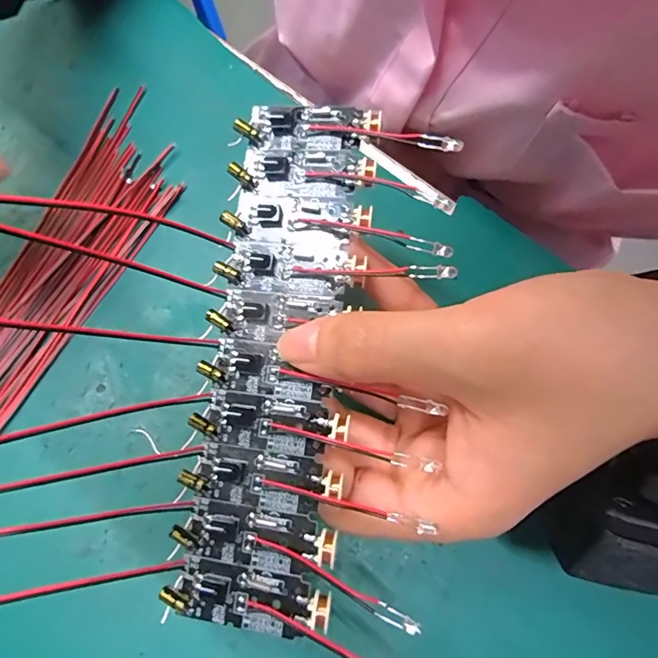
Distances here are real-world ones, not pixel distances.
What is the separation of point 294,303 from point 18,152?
18.8 centimetres

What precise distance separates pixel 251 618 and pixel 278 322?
82 millimetres

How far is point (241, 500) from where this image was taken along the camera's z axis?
12.8cm

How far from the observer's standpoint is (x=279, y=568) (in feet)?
0.40

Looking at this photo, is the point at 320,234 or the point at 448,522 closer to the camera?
the point at 448,522

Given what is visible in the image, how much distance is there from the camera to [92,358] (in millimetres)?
183

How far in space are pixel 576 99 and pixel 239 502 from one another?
0.17 meters

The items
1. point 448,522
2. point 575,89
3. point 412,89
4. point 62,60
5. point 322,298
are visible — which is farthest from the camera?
point 62,60

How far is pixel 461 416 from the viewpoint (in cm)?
11.7

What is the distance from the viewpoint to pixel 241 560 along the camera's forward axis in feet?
0.41

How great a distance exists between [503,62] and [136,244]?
16.8 cm

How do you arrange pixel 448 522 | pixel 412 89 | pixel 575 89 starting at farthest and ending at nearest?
pixel 412 89 > pixel 575 89 > pixel 448 522

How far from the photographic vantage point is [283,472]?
0.13m

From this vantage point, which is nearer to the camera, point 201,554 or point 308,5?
point 201,554

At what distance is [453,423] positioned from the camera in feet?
0.39

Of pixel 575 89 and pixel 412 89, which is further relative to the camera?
pixel 412 89

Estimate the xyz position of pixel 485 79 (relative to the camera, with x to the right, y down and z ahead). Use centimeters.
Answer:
(6.2, -10.0, 18.5)

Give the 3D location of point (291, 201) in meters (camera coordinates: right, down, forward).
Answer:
(-0.012, -0.040, 0.144)

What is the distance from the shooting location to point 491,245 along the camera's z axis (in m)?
0.14

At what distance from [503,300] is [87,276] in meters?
0.17

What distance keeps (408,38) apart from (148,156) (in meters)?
0.13

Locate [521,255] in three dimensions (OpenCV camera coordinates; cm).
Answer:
(5.9, -2.2, 14.2)

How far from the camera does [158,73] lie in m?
0.23
